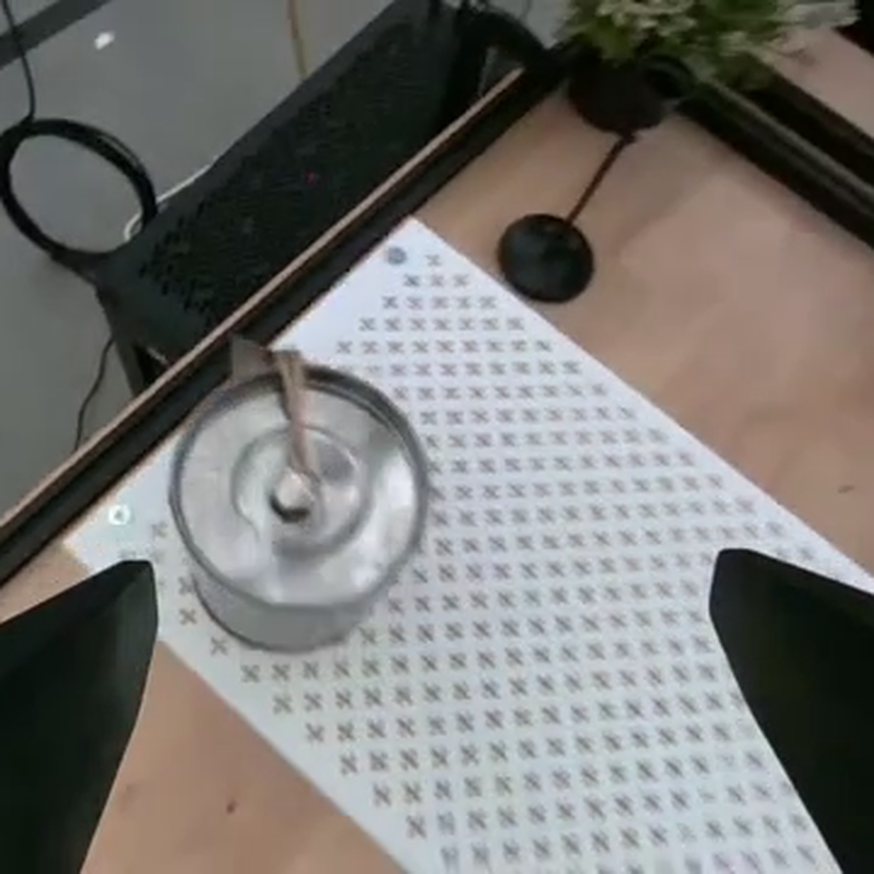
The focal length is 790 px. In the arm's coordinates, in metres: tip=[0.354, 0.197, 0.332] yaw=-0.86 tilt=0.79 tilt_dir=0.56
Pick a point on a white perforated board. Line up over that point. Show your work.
White perforated board: at (520, 727)
Where the gripper would land: (308, 718)
Error right in the image ~ 0.079 m
Error up in the image ~ -0.003 m
Image right, in the arm's axes = (cos(yaw), sin(yaw)) = (cos(-0.86), sin(-0.86)) = (0.652, -0.758)
Image up, in the arm's axes = (-sin(yaw), cos(yaw)) = (0.758, 0.652)
Move = error right * image right + error up * image up = 0.079 * (0.652, -0.758) + (-0.003) * (0.758, 0.652) = (0.049, -0.062) m
New position = tip + move = (0.354, 0.197) + (0.049, -0.062) = (0.403, 0.135) m
Length of the move = sqrt(0.049**2 + (-0.062)**2) = 0.079 m
Lined up already (within 0.02 m)? 0.079 >= 0.02, so no
